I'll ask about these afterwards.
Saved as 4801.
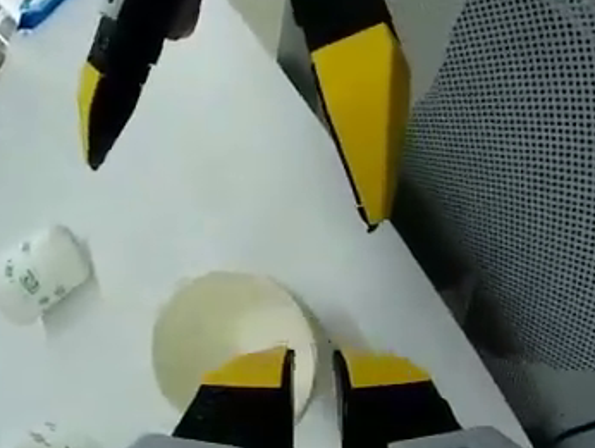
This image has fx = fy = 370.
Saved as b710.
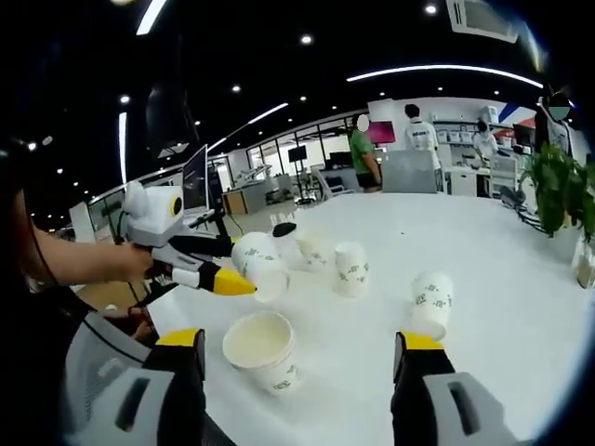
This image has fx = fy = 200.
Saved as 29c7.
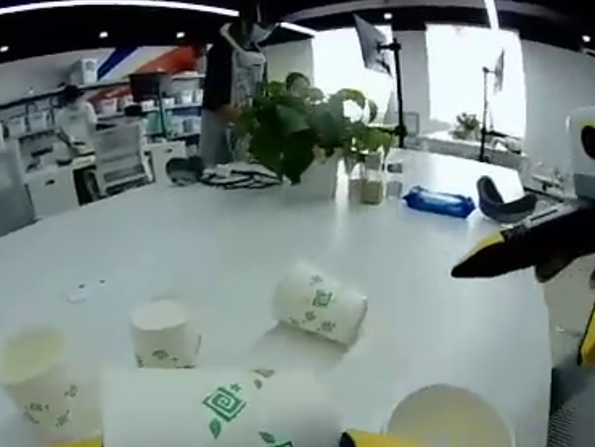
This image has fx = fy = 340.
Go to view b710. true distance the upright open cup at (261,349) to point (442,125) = 5.438 metres
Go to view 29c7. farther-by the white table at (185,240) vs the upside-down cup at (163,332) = 0.393 metres
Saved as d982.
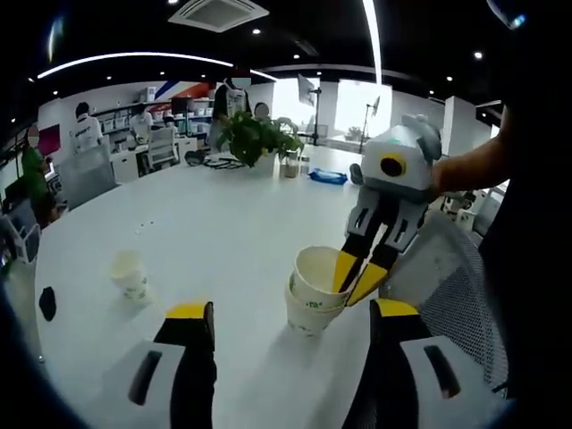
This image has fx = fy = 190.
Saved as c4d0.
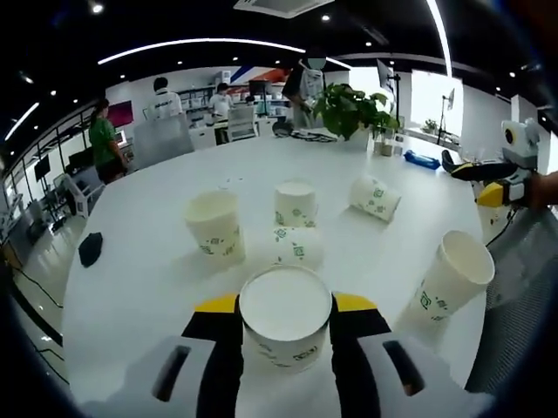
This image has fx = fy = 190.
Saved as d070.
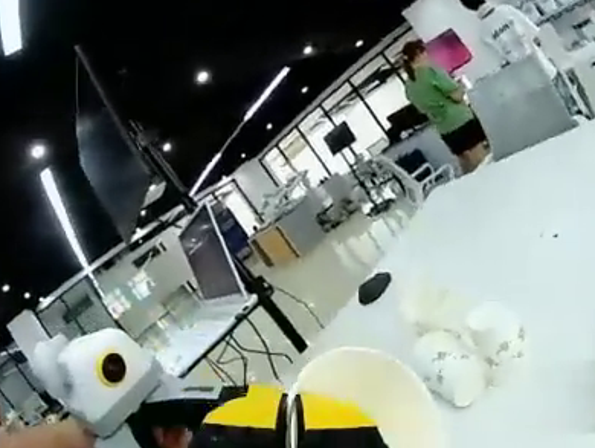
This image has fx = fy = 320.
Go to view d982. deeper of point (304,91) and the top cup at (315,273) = Point (304,91)
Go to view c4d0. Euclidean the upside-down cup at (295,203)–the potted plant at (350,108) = 0.607 metres
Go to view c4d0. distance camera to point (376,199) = 0.289 metres
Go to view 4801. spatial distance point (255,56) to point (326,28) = 0.254 metres
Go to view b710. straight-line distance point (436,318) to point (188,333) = 0.251 metres
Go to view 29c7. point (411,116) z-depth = 4.698 metres
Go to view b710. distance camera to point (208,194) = 0.614 metres
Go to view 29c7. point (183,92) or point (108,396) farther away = Point (183,92)
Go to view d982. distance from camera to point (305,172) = 0.936 metres
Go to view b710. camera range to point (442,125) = 3.133 metres
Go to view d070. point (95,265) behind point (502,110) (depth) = 3.617 metres
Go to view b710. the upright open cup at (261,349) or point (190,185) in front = The upright open cup at (261,349)
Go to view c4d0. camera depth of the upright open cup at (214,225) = 0.189 metres
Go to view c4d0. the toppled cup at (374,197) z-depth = 0.290 metres
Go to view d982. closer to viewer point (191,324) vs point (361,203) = Point (191,324)
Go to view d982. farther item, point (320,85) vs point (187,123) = Point (320,85)
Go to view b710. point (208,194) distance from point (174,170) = 5.846 metres
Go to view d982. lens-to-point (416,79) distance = 2.962 metres
